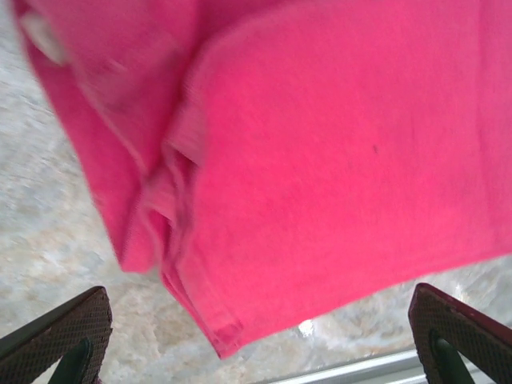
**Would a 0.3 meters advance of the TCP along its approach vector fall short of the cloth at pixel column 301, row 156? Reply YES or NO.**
NO

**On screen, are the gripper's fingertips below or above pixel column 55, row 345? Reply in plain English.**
In the frame, the gripper's fingertips are above pixel column 55, row 345.

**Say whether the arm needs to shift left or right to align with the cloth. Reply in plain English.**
Right.

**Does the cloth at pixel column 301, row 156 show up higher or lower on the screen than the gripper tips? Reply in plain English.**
In the photo, the cloth at pixel column 301, row 156 appears higher than the gripper tips.

